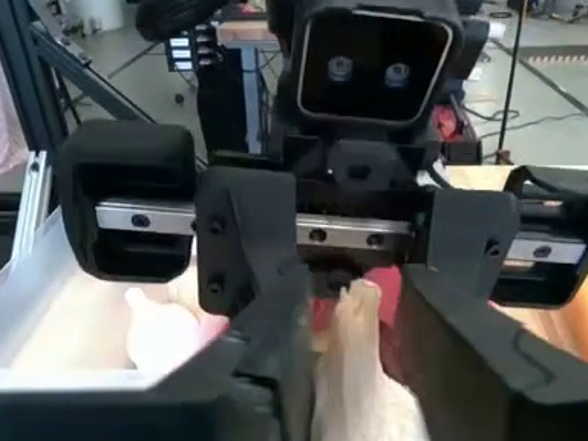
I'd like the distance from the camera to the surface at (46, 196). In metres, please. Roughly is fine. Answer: 0.53 m.
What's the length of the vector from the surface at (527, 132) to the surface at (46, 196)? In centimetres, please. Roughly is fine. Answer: Close to 296 cm.
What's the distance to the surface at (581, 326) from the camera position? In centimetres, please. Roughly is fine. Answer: I'd say 39 cm.
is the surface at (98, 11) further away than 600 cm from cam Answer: no
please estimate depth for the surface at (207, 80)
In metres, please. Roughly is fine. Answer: About 1.92 m from the camera.
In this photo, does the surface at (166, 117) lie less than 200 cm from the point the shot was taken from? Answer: no
